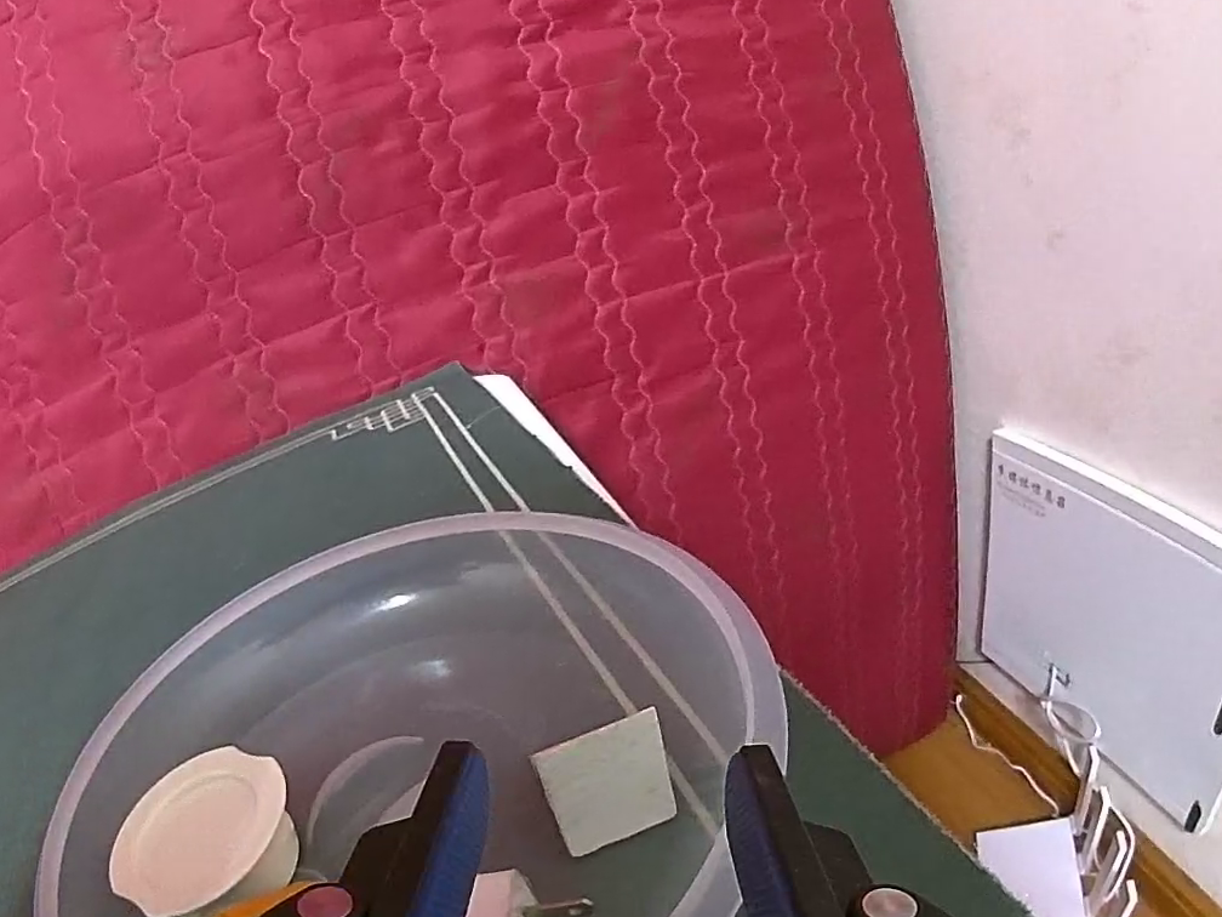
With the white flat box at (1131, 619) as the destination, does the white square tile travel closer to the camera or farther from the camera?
farther
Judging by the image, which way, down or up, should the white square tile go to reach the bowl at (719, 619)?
up
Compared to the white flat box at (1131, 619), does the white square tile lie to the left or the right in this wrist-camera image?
left
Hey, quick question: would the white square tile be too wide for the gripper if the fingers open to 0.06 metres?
no
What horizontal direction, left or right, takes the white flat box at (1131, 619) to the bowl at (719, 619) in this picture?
left
